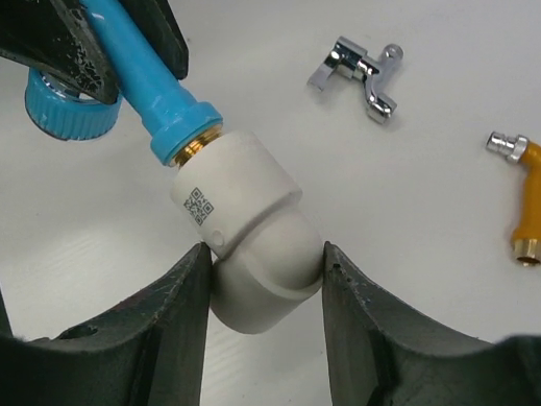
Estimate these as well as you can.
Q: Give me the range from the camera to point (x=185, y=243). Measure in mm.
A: 318 mm.
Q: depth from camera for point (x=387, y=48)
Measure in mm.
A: 384 mm.
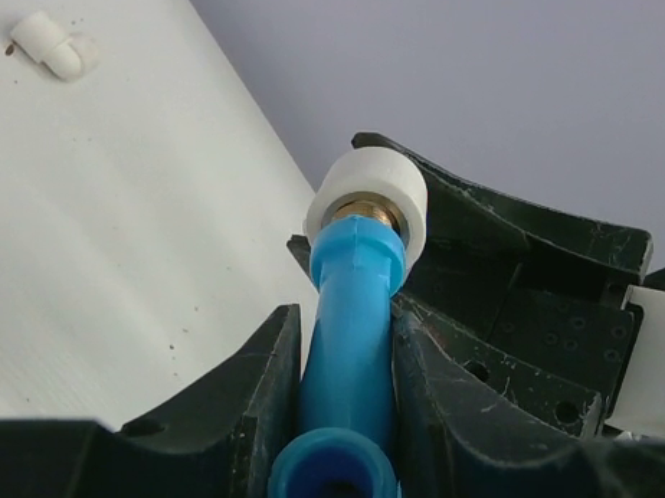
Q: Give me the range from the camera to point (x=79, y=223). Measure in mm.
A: 448 mm.
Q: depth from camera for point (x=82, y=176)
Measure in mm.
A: 471 mm.
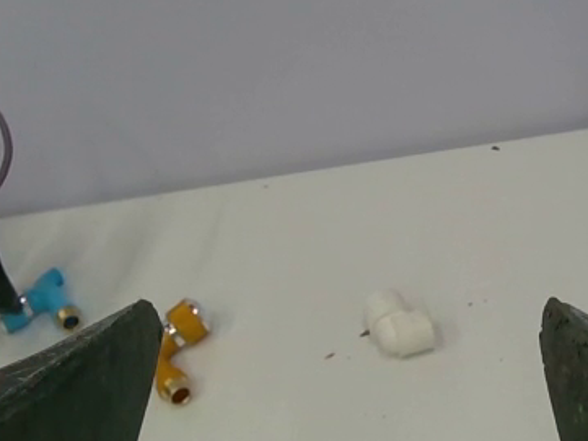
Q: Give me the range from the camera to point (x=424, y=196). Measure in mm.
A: 701 mm.
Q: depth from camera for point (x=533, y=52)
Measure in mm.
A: 692 mm.
